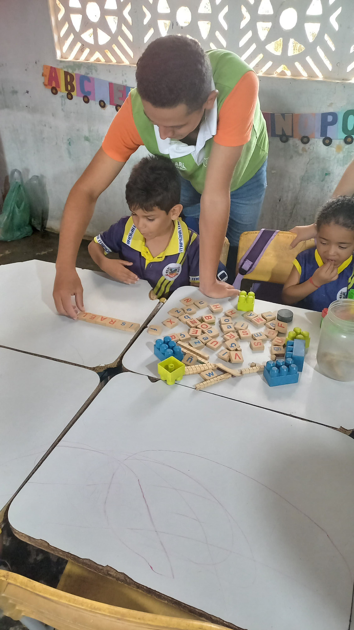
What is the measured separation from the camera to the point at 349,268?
1.62 m

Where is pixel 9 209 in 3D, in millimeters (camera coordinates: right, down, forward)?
(-1281, -805, 3367)

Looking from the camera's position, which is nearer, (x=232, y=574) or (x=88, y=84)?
(x=232, y=574)

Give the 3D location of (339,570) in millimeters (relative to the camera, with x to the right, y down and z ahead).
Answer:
(266, 417, 718)

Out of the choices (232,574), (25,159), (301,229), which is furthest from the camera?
(25,159)

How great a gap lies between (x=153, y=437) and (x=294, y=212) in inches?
84.2

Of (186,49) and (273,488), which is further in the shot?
(186,49)

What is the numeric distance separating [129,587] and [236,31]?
256 cm

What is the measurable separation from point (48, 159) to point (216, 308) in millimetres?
2482

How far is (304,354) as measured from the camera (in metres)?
1.15

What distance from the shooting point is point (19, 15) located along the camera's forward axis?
2.83 metres

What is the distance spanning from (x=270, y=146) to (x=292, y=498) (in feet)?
7.22

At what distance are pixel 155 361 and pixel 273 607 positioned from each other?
0.63 m

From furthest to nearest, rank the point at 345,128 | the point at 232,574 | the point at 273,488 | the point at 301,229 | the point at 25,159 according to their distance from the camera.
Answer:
the point at 25,159 > the point at 345,128 > the point at 301,229 > the point at 273,488 > the point at 232,574

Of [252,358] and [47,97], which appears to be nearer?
[252,358]

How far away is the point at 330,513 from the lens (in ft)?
2.63

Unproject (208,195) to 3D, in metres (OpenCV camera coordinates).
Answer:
(0.10, -0.37, 1.38)

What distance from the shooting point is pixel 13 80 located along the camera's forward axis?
309 cm

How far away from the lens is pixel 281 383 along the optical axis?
43.1 inches

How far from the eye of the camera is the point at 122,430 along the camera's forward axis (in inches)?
37.4

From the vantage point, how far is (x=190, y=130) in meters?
1.19

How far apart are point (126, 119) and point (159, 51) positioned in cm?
39

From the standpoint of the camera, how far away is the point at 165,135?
1.18 metres
